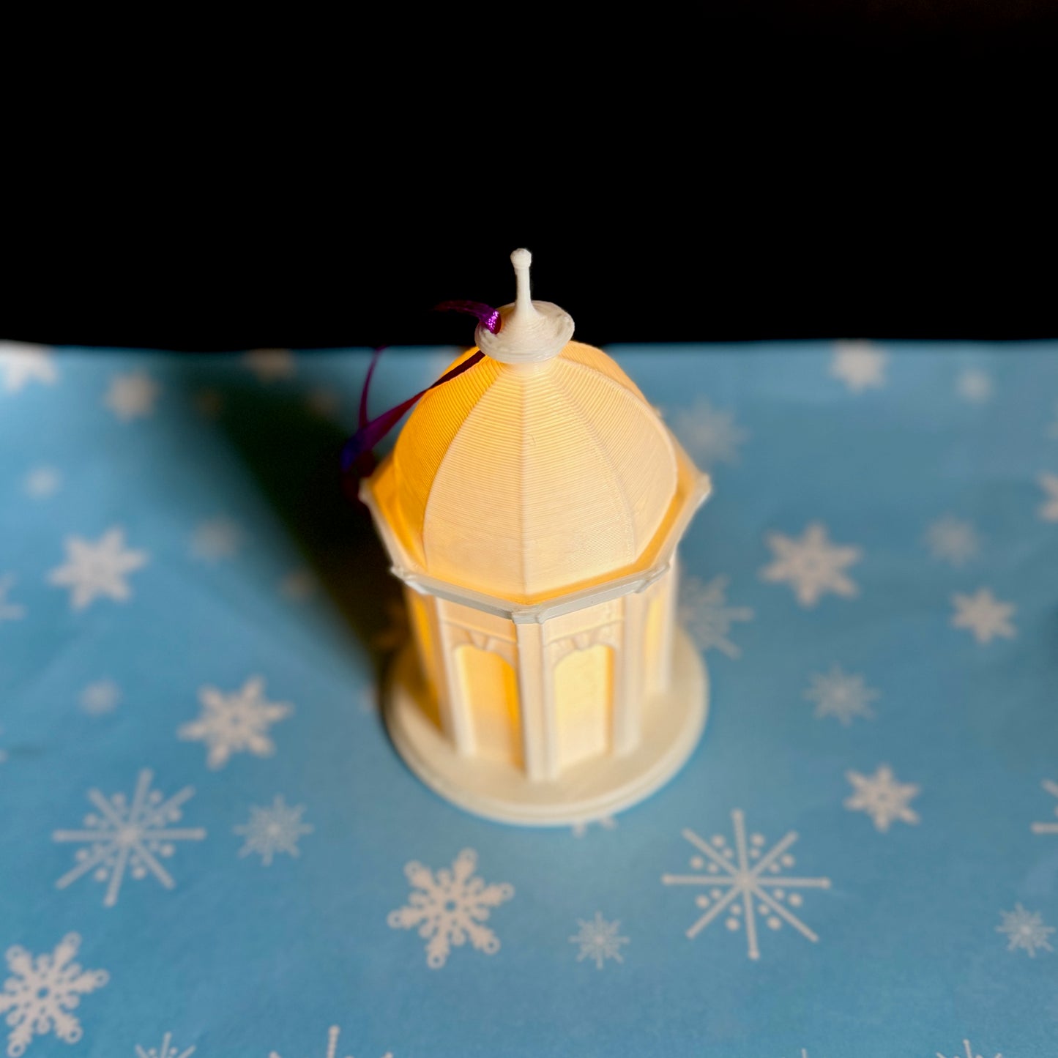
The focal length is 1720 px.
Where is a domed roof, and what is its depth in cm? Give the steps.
Position in the image: (531, 475)
Endpoints: (382, 507), (677, 446)
Apparent span = sqrt((677 - 382)^2 + (507 - 446)^2) = 301 px
Physical span ≈ 5.3 cm
Distance from the camera = focal length * physical span / apparent span = 1720 * 5.3 / 301 = 30.3 cm
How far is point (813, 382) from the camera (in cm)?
41.7
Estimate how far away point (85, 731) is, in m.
0.359
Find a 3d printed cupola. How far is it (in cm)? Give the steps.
Position in the image: (539, 580)
Endpoints: (523, 250), (553, 821)
Apparent span = sqrt((553 - 523)^2 + (821 - 250)^2) = 572 px
Physical span ≈ 10.3 cm
Distance from the camera = focal length * physical span / apparent span = 1720 * 10.3 / 572 = 31.0 cm
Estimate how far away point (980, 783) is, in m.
0.341
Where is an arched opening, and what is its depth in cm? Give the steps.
Position in the image: (583, 703)
Endpoints: (575, 763), (589, 646)
Apparent span = sqrt((589 - 575)^2 + (763 - 646)^2) = 118 px
Physical span ≈ 2.3 cm
Distance from the camera = focal length * physical span / apparent span = 1720 * 2.3 / 118 = 33.5 cm
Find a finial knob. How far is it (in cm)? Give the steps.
Position in the image: (526, 323)
Endpoints: (522, 363), (531, 254)
Apparent span = sqrt((531 - 522)^2 + (363 - 254)^2) = 109 px
Physical span ≈ 1.8 cm
Distance from the camera = focal length * physical span / apparent span = 1720 * 1.8 / 109 = 28.4 cm
